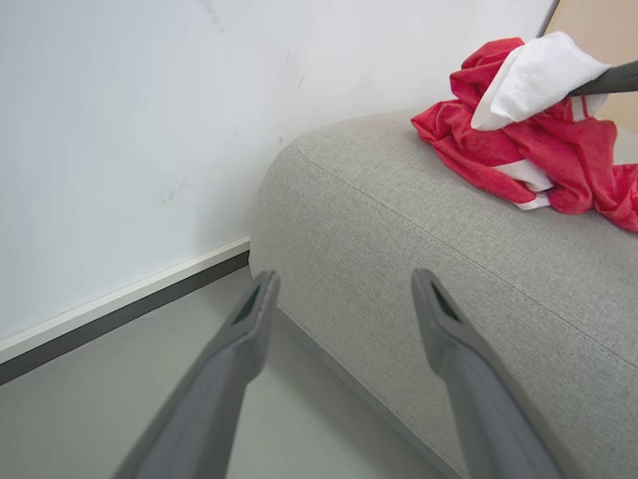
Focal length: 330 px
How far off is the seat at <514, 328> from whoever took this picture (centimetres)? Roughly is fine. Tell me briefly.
The distance from the camera to the seat at <514, 328> is 26cm.

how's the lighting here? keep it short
bright, even, soft shadows

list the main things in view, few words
grey upholstered seat, red and white cloth, wall, skirting, floor, gripper fingers, dark bar

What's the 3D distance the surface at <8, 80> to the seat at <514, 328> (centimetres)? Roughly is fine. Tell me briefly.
The distance from the surface at <8, 80> to the seat at <514, 328> is 50cm.

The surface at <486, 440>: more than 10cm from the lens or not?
no

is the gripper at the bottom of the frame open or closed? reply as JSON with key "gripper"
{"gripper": "open"}

